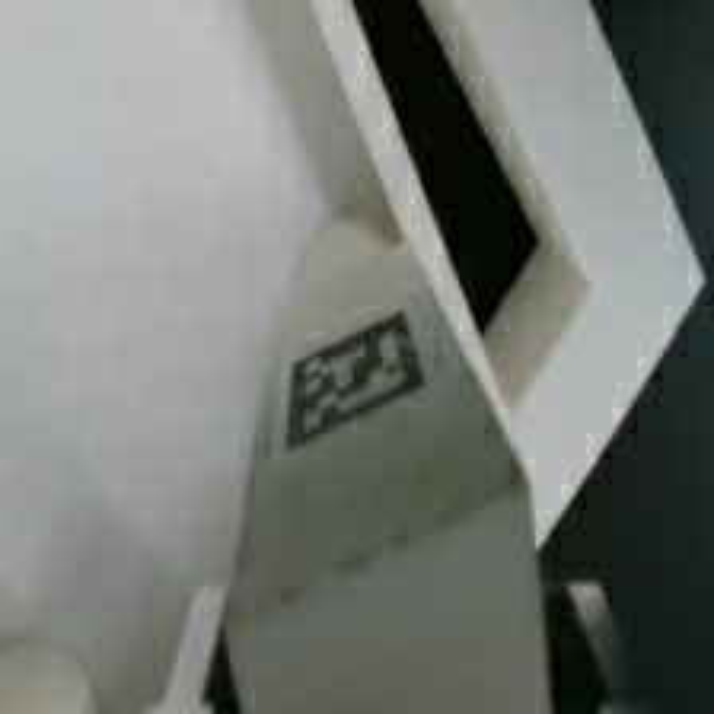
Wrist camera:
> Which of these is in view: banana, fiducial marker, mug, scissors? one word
marker
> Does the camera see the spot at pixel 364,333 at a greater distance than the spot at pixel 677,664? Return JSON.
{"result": false}
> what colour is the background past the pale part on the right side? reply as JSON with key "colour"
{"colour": "dark grey"}
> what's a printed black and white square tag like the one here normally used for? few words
tracking an object's position and orientation
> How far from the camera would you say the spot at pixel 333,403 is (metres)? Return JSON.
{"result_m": 0.069}
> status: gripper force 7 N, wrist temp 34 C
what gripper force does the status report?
7 N
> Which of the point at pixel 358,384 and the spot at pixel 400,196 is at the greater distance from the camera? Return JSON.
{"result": "spot at pixel 400,196"}
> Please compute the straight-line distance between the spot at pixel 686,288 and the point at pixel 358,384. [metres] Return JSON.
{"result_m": 0.087}
